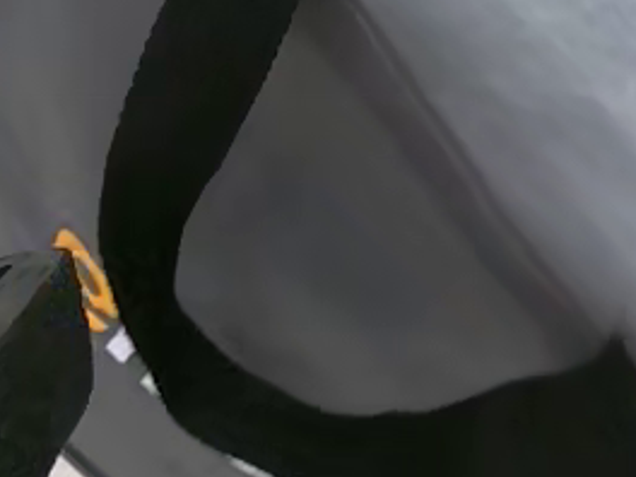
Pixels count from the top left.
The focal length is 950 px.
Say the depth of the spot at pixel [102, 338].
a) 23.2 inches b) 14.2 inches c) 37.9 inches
b) 14.2 inches
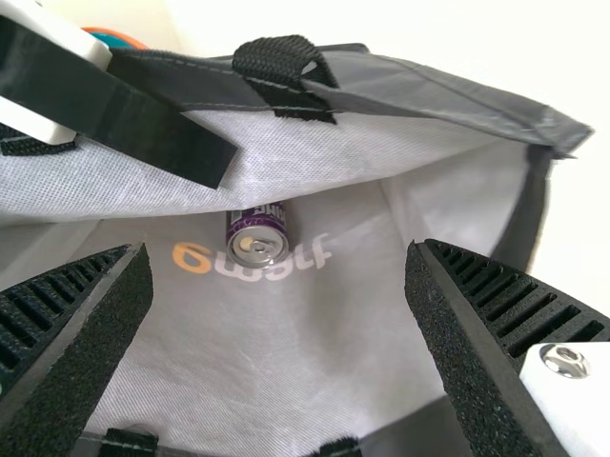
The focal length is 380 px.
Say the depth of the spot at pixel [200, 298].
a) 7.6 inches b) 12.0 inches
b) 12.0 inches
